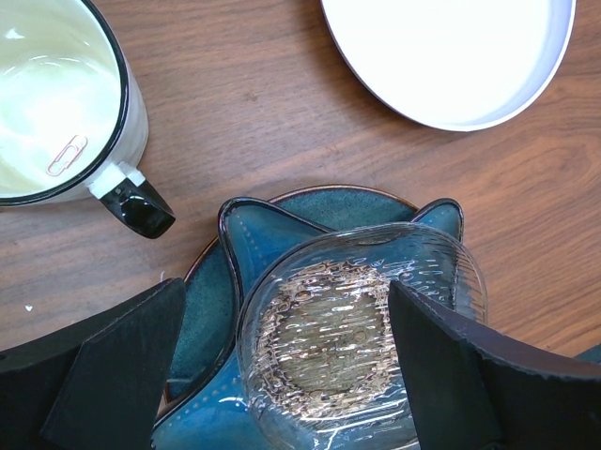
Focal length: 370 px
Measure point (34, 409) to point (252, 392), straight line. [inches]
6.0 in.
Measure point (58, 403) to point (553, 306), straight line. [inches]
14.3 in.
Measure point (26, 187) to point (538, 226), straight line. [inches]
14.3 in.
